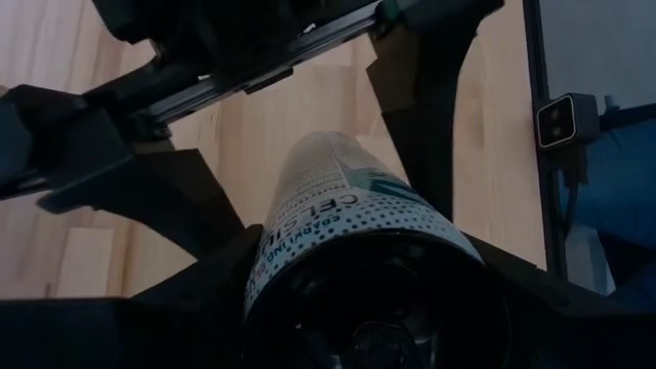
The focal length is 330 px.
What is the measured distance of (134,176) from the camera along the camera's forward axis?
0.092m

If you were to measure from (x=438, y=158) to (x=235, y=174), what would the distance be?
256mm

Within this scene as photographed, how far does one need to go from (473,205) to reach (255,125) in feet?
0.789

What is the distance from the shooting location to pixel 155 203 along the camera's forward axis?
0.100m

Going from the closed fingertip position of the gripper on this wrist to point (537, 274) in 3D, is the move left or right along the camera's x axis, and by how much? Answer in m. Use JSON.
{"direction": "right", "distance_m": 0.035}

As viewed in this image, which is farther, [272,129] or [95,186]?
[272,129]

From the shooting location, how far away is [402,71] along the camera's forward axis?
0.109 meters

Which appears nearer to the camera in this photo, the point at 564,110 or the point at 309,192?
the point at 309,192

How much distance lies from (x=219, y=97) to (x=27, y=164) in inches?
2.24

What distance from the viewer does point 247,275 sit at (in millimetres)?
80

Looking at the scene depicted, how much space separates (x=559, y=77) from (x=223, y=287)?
1.661 feet

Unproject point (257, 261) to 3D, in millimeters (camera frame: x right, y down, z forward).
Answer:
(-17, 18, 79)

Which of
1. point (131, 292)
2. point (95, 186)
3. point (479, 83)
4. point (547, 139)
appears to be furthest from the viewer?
point (479, 83)

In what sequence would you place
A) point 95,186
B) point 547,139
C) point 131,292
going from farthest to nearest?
point 547,139
point 131,292
point 95,186

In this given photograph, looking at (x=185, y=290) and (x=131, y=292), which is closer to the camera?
(x=185, y=290)

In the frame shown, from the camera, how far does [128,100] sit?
9.9cm

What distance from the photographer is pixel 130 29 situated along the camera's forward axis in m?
0.083

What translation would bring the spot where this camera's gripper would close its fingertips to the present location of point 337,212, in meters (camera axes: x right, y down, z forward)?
(-0.008, -0.014, -0.037)

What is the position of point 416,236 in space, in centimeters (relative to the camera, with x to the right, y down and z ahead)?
(1.7, 0.9, 6.5)

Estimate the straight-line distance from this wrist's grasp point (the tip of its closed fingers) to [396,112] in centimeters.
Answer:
5.1

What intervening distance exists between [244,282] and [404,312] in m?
0.038

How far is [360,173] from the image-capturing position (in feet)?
0.317

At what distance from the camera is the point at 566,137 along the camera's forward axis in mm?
316

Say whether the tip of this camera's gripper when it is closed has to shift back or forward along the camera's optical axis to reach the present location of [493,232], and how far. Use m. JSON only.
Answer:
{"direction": "forward", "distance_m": 0.230}

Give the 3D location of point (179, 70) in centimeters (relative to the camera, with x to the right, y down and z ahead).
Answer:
(-4.5, -3.5, 9.8)

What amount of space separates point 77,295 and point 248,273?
1.054 ft

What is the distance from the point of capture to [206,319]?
0.200 feet
